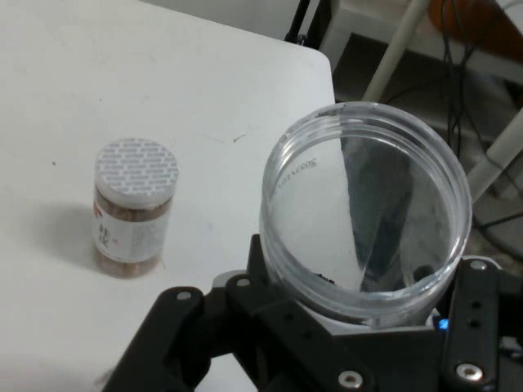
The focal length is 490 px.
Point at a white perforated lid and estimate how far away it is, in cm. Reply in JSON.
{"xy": [135, 169], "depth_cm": 38.7}
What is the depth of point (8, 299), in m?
0.41
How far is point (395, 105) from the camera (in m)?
1.36
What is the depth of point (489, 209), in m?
1.53
